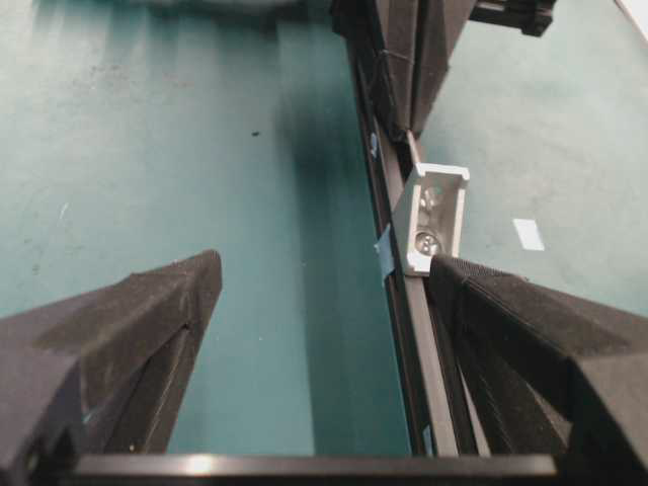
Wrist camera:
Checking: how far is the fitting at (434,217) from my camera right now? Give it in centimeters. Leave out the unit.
22.9
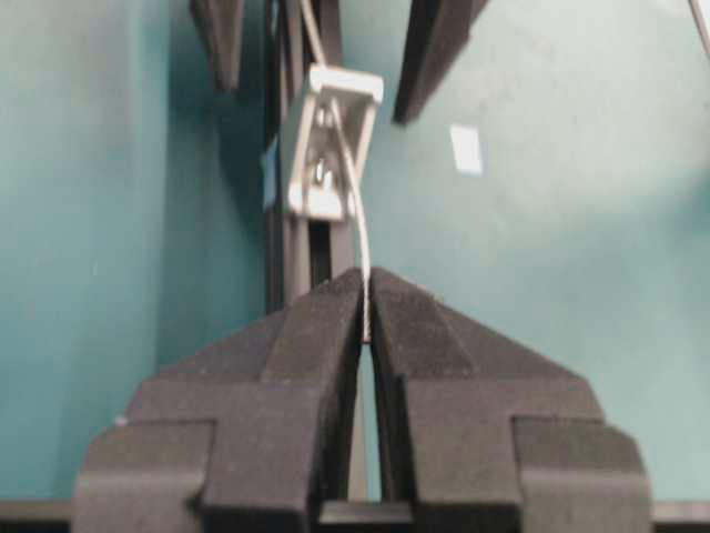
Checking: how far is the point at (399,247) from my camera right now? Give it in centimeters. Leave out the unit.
23.2
